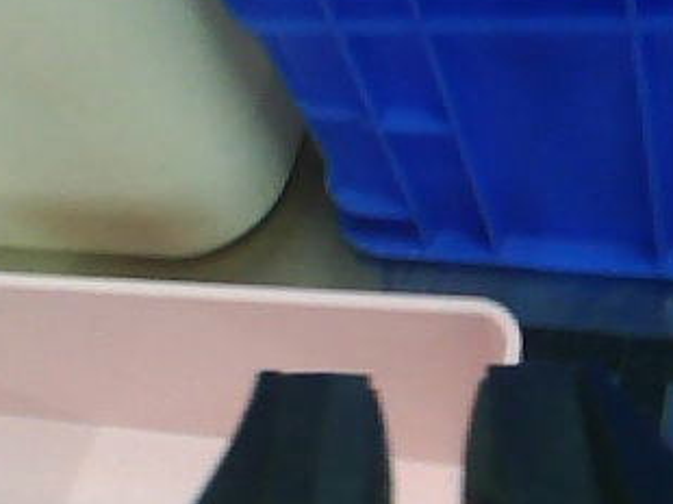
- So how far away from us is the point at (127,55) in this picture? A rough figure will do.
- approx. 37 centimeters
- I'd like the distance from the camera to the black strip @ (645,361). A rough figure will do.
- approx. 39 centimeters
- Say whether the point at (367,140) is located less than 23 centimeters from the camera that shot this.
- no
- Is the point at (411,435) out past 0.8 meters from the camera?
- no
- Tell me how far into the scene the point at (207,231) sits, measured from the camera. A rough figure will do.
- approx. 46 centimeters
